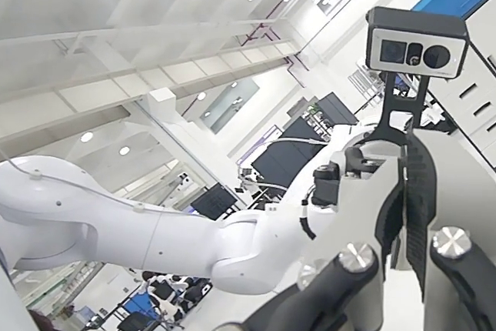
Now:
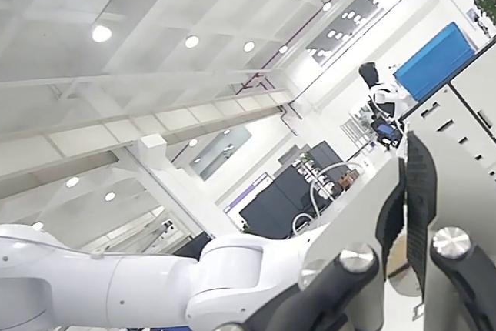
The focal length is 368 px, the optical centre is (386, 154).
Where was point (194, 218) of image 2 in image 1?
[208, 170]
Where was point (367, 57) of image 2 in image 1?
[374, 4]
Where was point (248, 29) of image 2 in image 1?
out of view
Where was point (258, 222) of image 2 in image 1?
[271, 173]
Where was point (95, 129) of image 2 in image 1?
[104, 84]
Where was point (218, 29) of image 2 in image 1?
out of view
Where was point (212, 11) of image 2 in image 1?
out of view
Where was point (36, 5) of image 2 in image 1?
out of view
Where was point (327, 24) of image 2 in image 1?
out of view
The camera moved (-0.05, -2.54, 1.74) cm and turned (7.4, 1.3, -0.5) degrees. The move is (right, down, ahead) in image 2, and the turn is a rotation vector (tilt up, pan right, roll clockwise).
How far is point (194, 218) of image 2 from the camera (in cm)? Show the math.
Same point in image 1: (208, 170)
Lens distortion: too large to triangulate
Depth ≈ 496.5 cm
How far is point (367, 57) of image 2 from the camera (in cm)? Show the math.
Same point in image 1: (374, 4)
Lens distortion: small
Corrected for the turn = (374, 4) rotated by (-7.4, -1.3, 0.5) degrees = (367, 57)
Parallax in x = 367 − 367 = 0 px, too small to triangulate
Depth ≈ 618.4 cm
